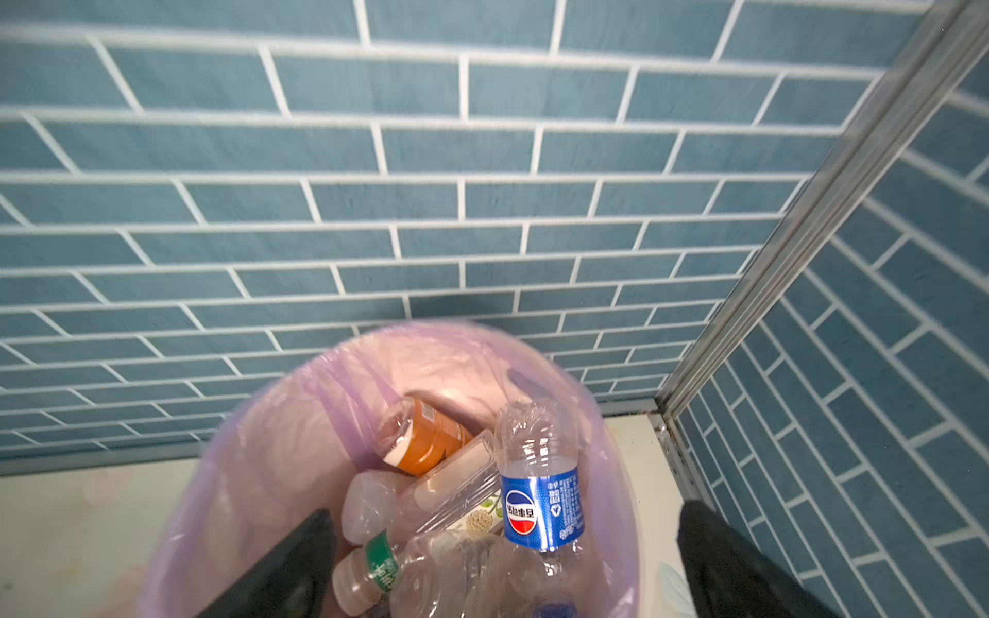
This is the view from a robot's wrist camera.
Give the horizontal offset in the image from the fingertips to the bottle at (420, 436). left by 7.3 cm
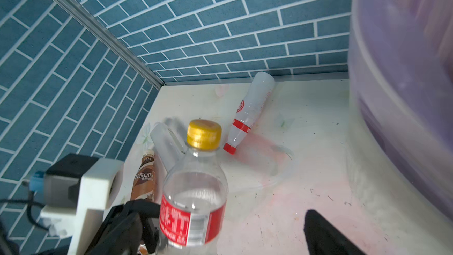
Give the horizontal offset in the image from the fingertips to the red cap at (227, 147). right by 1.9 cm
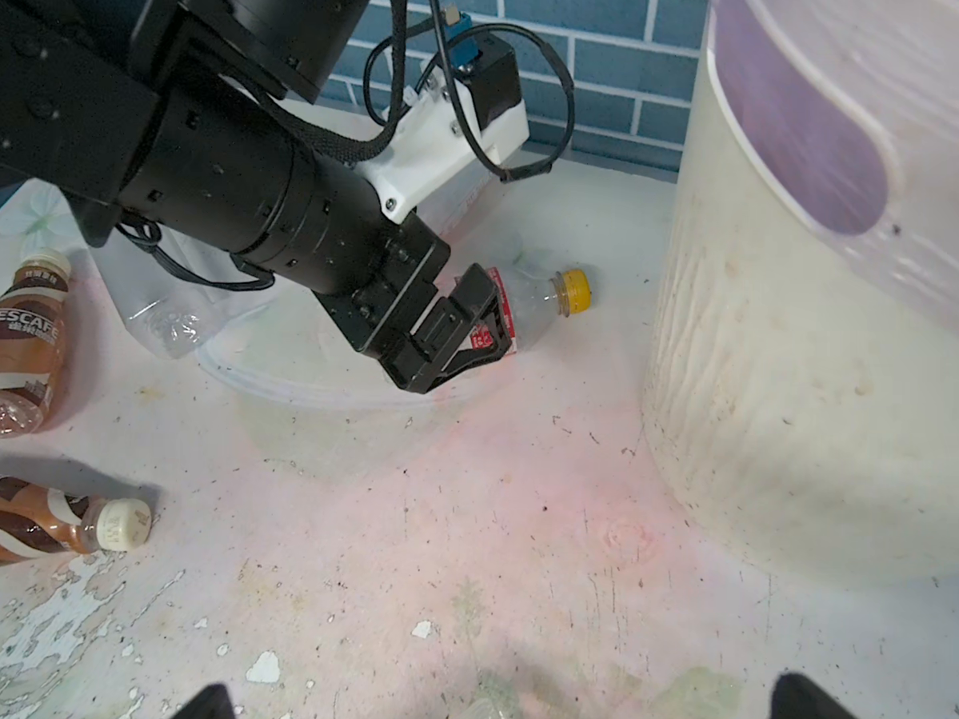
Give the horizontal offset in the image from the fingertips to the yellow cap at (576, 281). right by 6.2 cm
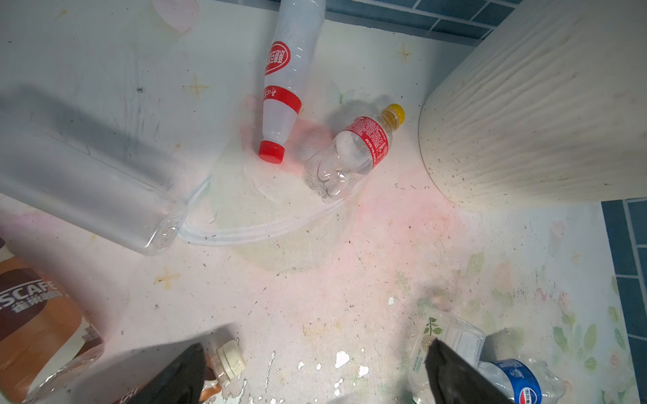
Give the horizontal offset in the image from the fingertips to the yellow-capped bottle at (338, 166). right by 2.7 cm
